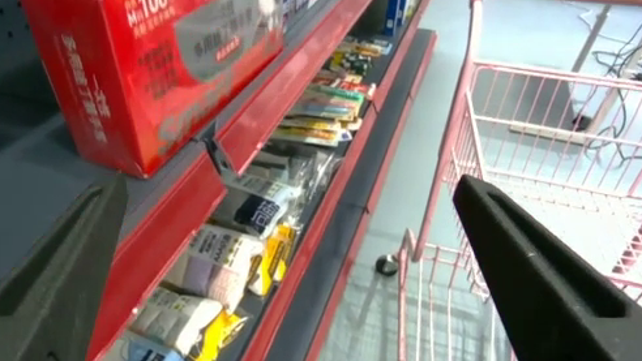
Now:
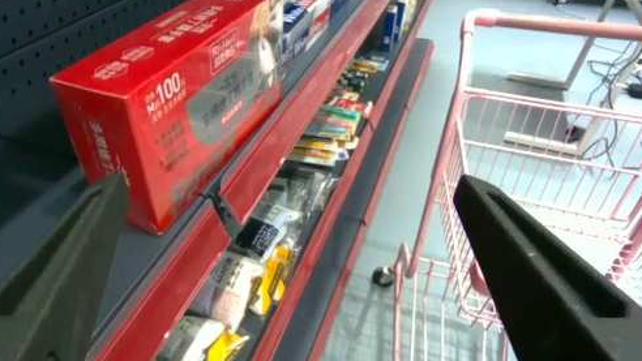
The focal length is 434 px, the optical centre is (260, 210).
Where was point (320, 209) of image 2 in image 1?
[322, 189]
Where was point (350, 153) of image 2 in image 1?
[353, 134]
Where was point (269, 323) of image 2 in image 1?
[269, 305]
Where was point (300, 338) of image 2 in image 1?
[302, 326]
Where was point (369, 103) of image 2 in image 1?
[373, 85]
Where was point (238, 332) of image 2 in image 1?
[236, 313]
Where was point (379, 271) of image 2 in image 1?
[382, 260]
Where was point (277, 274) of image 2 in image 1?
[278, 252]
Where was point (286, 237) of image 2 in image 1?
[287, 215]
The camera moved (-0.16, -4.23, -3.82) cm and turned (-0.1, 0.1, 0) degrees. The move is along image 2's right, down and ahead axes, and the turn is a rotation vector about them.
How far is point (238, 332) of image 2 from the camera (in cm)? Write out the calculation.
Same point in image 1: (236, 313)
Lens distortion: small
Without the rotation = (236, 313) rotated by (0.1, -0.1, 0) degrees = (235, 312)
Shift in y = 312 - 332 = -20 px
Pixels from centre = 312 - 210 = 102 px
Depth = (focal length * move down - pixels from centre * move ahead) / shift = (434 * (-4.23) - 102 * (-3.82)) / (-20) = (-1835.82 - (-389.64)) / (-20) = -1446.18 / (-20) = 72.3 cm
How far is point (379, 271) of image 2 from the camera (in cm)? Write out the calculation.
Same point in image 1: (382, 260)
Lens distortion: small
Without the rotation = (382, 260) rotated by (0.1, -0.1, 0) degrees = (381, 259)
Shift in y = 259 - 271 = -12 px
Pixels from centre = 259 - 210 = 49 px
Depth = (focal length * move down - pixels from centre * move ahead) / shift = (434 * (-4.23) - 49 * (-3.82)) / (-12) = (-1835.82 - (-187.18)) / (-12) = -1648.64 / (-12) = 137.4 cm
